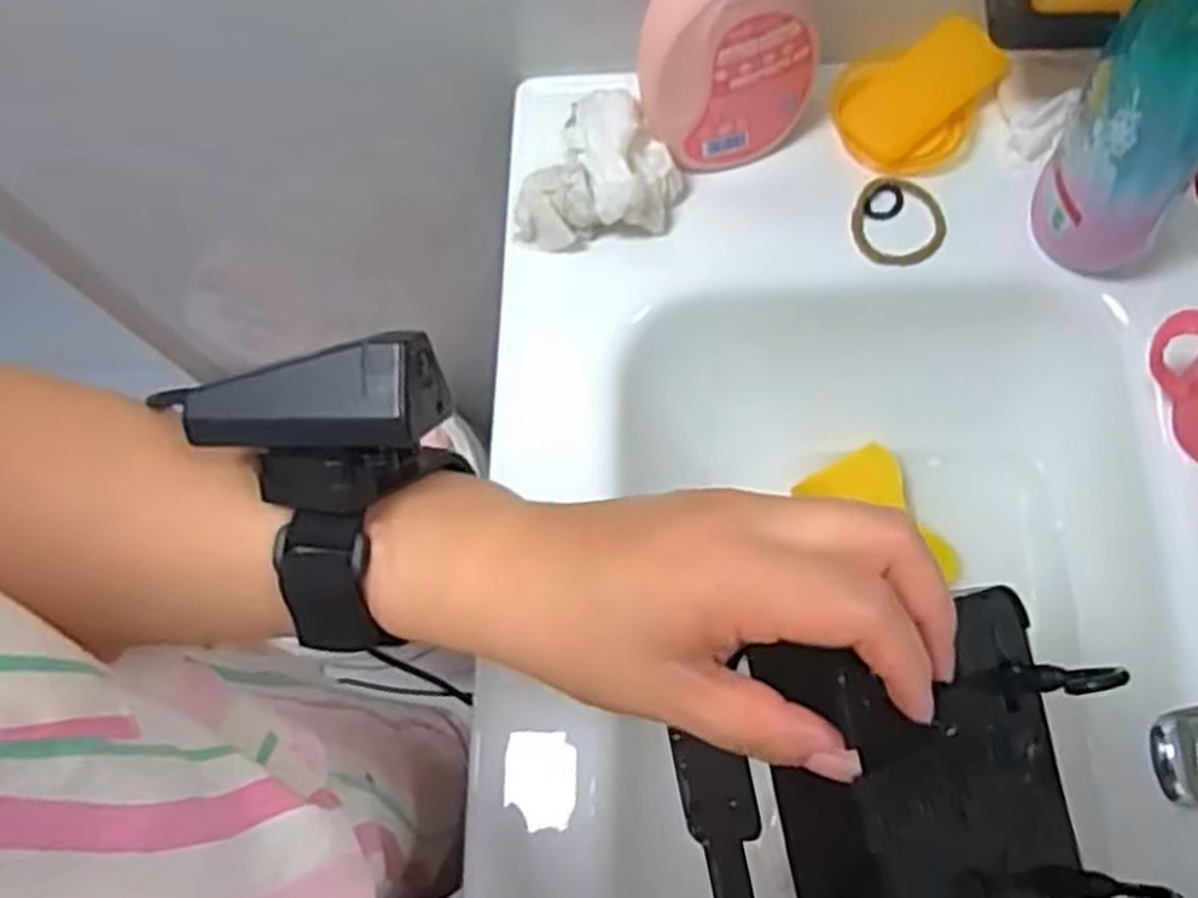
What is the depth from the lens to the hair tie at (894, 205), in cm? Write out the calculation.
Opposite edges: (850, 222), (947, 222)
Physical size parallel to the image plane ≈ 6.2 cm
Size in the image = 947 − 850 = 97 px
Focal length ≈ 950 px
Distance = focal length × physical size ÷ size in the image = 950 × 6.2 ÷ 97 = 60.7 cm
